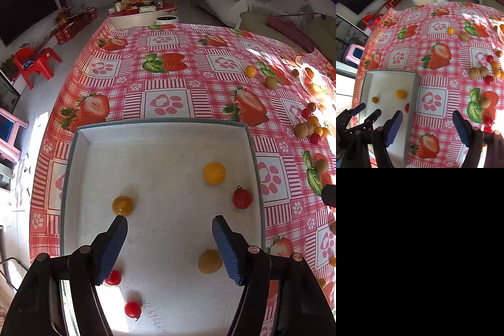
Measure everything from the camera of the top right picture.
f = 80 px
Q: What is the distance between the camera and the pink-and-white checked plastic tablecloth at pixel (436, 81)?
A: I'd say 0.195 m.
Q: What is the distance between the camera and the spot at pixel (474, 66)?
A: I'd say 0.169 m.
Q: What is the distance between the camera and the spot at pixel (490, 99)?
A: I'd say 0.139 m.
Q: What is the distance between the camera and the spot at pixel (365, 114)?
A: I'd say 0.258 m.
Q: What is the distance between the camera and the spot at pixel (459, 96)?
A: I'd say 0.170 m.
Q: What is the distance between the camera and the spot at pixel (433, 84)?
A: I'd say 0.196 m.
